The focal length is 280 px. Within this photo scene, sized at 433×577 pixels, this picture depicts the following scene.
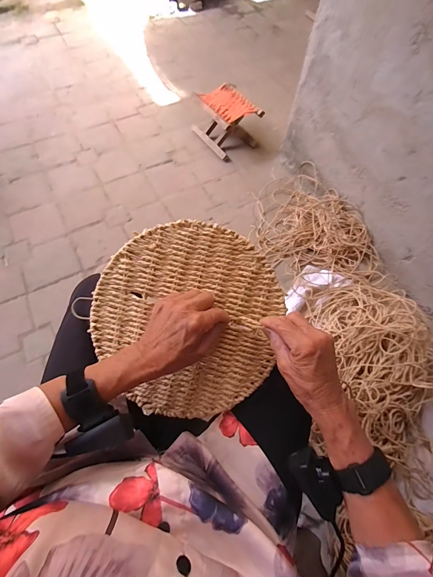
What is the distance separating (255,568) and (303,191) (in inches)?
51.12

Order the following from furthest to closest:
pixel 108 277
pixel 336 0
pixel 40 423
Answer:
1. pixel 336 0
2. pixel 108 277
3. pixel 40 423

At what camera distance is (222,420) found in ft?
1.428

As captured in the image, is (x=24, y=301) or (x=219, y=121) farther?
(x=219, y=121)

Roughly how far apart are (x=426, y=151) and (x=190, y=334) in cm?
93.4

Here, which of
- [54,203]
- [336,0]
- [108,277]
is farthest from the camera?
[54,203]

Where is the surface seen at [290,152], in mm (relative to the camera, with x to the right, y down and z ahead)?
(353, -647, 1347)

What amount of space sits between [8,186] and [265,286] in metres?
1.407

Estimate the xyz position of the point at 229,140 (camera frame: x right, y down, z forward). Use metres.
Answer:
(0.071, -0.787, 1.501)

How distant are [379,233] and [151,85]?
154.3 centimetres

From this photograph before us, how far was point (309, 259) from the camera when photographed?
3.774 ft

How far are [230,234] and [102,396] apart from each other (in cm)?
27.2

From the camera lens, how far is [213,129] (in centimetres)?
143.3

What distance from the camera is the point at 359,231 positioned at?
1135mm

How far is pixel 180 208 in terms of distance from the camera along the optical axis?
4.171 ft

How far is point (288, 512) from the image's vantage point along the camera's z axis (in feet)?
1.227

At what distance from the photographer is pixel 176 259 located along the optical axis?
16.48 inches

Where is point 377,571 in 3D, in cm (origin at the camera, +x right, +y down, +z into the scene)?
(15.3, 27.0, 27.0)

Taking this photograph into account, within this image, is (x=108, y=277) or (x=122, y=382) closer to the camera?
(x=122, y=382)

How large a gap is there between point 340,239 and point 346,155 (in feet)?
1.041

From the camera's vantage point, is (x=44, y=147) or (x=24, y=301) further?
(x=44, y=147)

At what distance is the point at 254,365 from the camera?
422 millimetres

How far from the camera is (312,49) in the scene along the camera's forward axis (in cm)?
100.7
